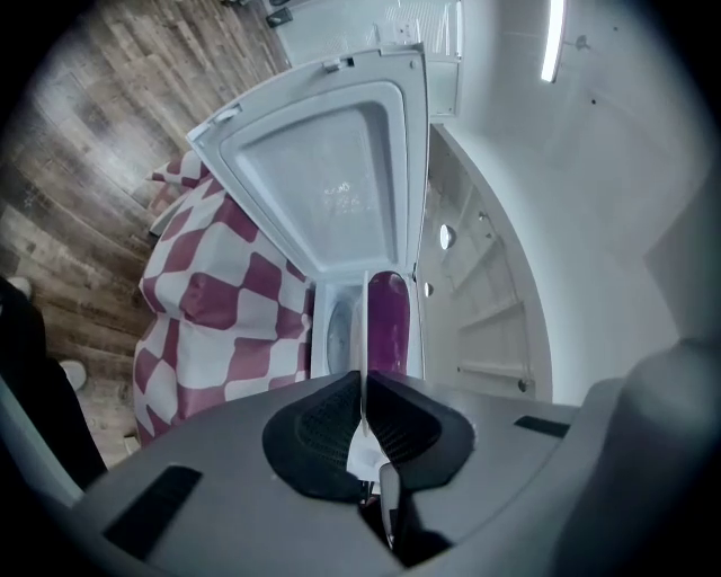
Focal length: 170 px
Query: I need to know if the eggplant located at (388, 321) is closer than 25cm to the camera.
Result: yes
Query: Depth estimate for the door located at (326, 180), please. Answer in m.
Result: 0.175m
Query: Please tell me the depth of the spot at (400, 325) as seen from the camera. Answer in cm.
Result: 14.6cm
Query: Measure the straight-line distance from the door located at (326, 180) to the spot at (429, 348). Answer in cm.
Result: 544.4cm
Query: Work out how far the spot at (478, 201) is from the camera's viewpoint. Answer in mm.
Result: 3044mm
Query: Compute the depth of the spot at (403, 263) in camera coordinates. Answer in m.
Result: 0.322m
